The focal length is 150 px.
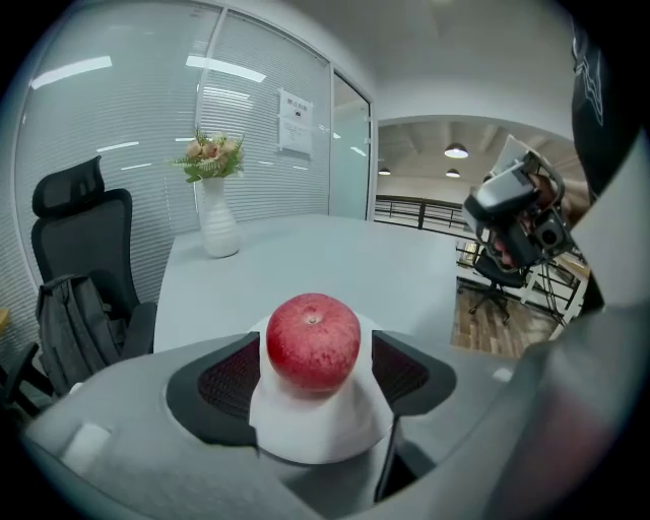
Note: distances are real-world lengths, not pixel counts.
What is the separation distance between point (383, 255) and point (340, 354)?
1.122 feet

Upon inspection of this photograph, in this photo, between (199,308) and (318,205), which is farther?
(318,205)

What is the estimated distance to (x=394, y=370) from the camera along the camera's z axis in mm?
62

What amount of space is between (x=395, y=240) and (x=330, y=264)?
320mm

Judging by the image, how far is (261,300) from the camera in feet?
0.69

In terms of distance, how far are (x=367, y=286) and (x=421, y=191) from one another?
5481 mm

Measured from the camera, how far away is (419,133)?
3.16 meters

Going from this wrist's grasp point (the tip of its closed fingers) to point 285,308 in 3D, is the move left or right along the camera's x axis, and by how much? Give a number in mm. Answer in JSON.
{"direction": "left", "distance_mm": 33}

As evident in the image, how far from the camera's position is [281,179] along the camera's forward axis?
1.01 m

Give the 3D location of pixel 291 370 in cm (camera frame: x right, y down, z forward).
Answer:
(-1.8, 6.4, 7.5)

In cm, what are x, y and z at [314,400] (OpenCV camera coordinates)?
(-0.7, 10.7, 9.0)

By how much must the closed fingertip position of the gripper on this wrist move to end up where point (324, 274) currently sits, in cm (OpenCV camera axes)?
(-0.7, -2.2, 17.7)

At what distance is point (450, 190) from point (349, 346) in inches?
224.41

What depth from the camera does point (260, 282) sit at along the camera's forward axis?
0.25 metres

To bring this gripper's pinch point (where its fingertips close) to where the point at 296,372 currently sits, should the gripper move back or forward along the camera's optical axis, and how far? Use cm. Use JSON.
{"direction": "back", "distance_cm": 3.5}

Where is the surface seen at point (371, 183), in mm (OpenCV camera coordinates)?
(659, -1044, 1966)

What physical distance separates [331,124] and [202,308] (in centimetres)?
169.7

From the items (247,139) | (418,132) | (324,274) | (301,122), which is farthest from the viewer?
(418,132)

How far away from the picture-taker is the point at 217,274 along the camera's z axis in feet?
0.90

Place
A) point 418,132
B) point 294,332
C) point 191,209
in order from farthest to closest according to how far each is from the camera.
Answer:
point 418,132 > point 191,209 > point 294,332

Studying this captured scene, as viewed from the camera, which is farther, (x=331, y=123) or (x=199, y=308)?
(x=331, y=123)

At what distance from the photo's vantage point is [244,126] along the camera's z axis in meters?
0.70

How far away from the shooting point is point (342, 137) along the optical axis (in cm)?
138.4

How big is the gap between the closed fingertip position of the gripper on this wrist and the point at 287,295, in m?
0.13

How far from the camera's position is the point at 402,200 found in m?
2.04

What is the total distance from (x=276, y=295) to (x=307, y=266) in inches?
4.25

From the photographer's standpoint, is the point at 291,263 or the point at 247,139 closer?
the point at 291,263
